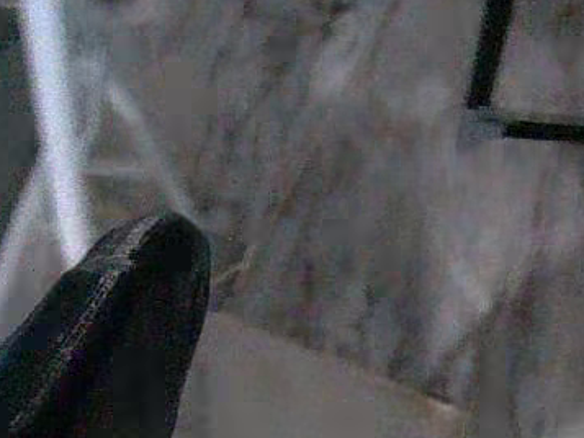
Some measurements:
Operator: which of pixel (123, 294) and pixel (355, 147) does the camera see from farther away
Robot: pixel (355, 147)
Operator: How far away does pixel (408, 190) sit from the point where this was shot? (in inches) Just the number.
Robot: 32.8
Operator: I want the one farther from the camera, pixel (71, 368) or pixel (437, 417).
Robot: pixel (437, 417)
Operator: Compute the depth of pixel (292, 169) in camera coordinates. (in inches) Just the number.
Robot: 33.3
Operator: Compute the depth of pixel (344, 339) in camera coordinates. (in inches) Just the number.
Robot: 29.5
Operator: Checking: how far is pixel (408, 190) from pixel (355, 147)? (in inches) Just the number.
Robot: 3.5
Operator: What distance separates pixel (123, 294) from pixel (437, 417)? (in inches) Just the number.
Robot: 27.1
